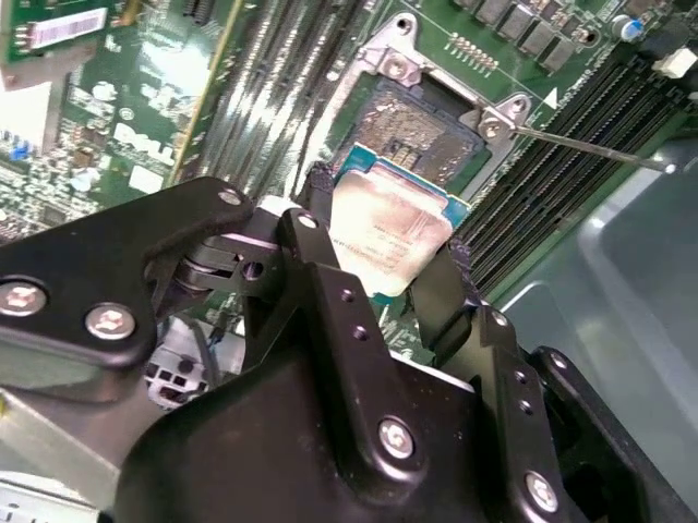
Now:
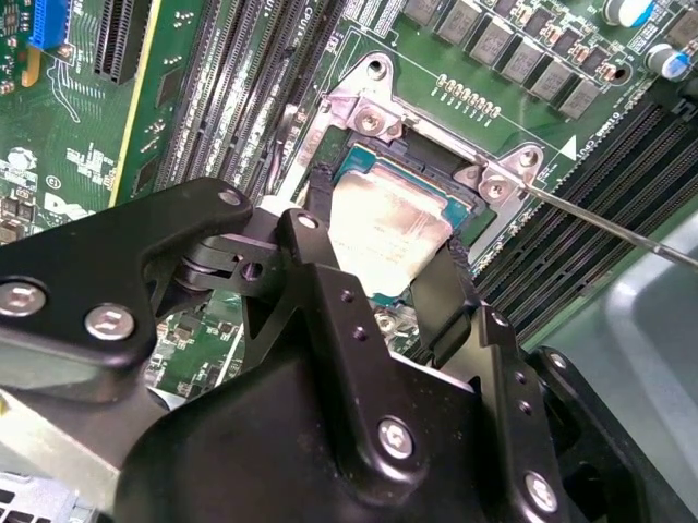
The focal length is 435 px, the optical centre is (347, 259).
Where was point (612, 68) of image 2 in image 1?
[585, 32]
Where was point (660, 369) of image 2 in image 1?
[617, 278]
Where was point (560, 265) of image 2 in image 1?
[541, 199]
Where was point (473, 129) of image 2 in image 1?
[476, 79]
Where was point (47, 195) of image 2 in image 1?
[119, 126]
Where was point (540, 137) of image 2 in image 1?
[528, 88]
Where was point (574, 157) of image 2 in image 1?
[554, 106]
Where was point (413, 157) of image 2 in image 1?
[428, 101]
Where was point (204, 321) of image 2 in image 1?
hidden
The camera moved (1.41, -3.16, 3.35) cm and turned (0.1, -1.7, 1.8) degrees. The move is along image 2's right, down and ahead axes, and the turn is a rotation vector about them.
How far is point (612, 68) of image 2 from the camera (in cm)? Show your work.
Same point in image 1: (585, 32)
Lens distortion: small
With the camera's turn undone = (585, 32) rotated by (-0.1, 1.7, -1.8) degrees = (594, 22)
Parallax in y = 22 − 68 = -46 px
Pixels from centre = 22 − 259 = -237 px
Depth = (focal length × move down − pixels from centre × move ahead) ÷ parallax = (435 × (-3.16) − (-237) × 3.35) ÷ (-46) = (-1374.6 − (-793.95)) ÷ (-46) = -580.65 ÷ (-46) = 12.6 cm
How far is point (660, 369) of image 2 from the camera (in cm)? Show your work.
Same point in image 1: (617, 278)
Lens distortion: small
With the camera's turn undone = (617, 278) rotated by (-0.1, 1.7, -1.8) degrees = (636, 270)
Parallax in y = 270 − 369 = -99 px
Pixels from centre = 270 − 259 = 11 px
Depth = (focal length × move down − pixels from centre × move ahead) ÷ parallax = (435 × (-3.16) − 11 × 3.35) ÷ (-99) = (-1374.6 − 36.85) ÷ (-99) = -1411.45 ÷ (-99) = 14.3 cm
